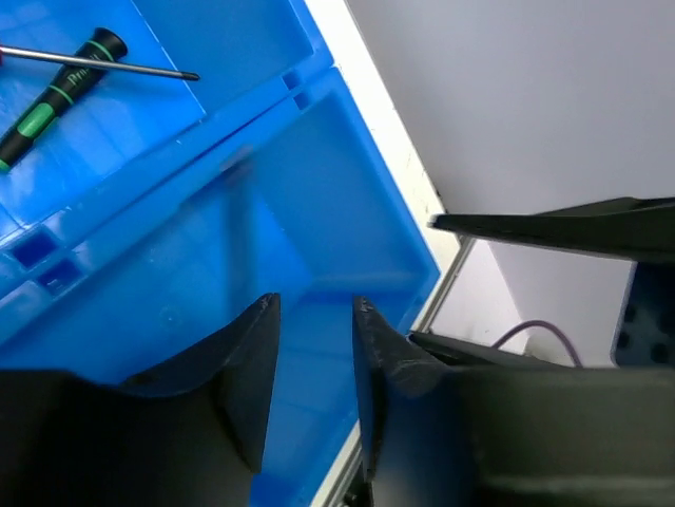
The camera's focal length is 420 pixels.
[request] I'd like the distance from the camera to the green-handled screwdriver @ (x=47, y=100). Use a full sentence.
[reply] The estimated depth of the green-handled screwdriver @ (x=47, y=100) from the camera is 21.1 cm.
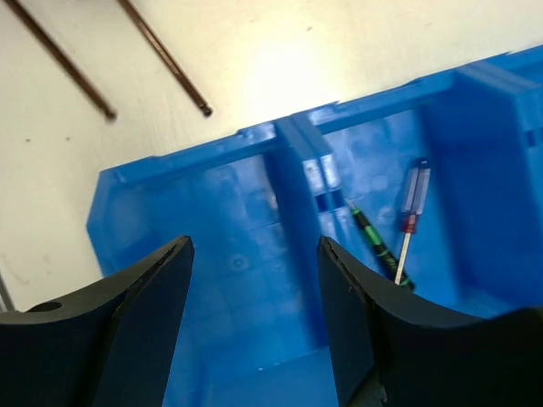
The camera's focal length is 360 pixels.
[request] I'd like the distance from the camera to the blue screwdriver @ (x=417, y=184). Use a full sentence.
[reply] The estimated depth of the blue screwdriver @ (x=417, y=184) from the camera is 34.1 cm.
